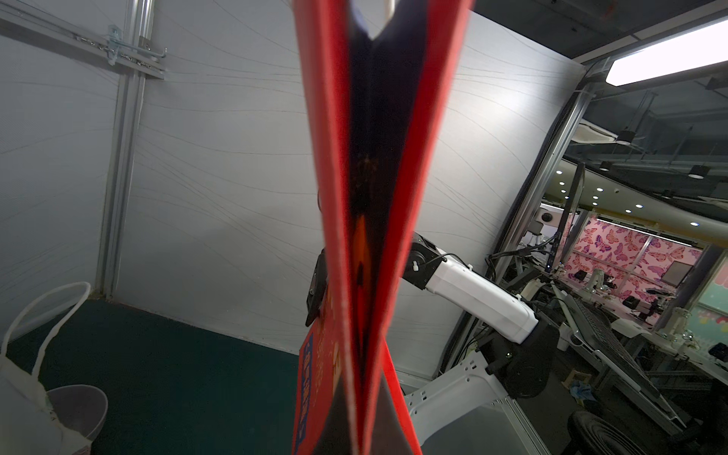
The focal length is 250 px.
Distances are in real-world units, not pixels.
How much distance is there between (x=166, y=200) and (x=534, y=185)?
971mm

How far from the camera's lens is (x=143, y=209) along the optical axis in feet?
2.187

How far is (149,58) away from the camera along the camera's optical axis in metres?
0.576

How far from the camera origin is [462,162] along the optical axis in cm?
67.7

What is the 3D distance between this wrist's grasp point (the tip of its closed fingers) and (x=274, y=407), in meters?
0.609

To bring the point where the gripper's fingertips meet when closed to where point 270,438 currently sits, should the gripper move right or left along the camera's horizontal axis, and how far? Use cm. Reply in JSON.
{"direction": "left", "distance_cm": 17.8}

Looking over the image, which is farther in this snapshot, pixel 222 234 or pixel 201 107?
pixel 222 234

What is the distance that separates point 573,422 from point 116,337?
1.671 metres

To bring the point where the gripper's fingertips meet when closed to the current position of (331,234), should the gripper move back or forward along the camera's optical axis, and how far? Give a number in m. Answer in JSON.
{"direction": "back", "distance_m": 0.035}

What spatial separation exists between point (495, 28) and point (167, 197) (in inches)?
35.39

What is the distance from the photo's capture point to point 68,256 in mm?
582

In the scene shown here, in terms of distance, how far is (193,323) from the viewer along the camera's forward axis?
73.2 centimetres

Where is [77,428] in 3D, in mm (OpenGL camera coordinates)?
(-445, -310, -401)

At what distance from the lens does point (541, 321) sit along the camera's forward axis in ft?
1.313

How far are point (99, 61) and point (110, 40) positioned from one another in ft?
0.309

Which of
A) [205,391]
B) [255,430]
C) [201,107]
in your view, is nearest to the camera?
[255,430]

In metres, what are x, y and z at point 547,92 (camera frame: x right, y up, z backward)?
(0.470, 0.298, -0.637)

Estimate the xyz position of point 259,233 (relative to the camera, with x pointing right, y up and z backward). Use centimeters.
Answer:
(-27.2, -3.6, -69.5)

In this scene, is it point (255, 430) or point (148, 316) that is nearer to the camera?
point (255, 430)

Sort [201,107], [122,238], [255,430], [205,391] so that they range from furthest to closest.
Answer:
[122,238], [201,107], [205,391], [255,430]

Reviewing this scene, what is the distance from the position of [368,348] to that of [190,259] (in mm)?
784

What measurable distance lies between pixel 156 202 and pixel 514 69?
95.9cm

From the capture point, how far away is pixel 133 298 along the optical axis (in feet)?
2.323

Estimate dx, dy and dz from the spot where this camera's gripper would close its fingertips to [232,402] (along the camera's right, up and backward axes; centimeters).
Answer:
(-27.0, -31.4, -44.6)

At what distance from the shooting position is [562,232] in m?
0.535

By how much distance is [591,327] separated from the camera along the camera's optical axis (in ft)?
1.808
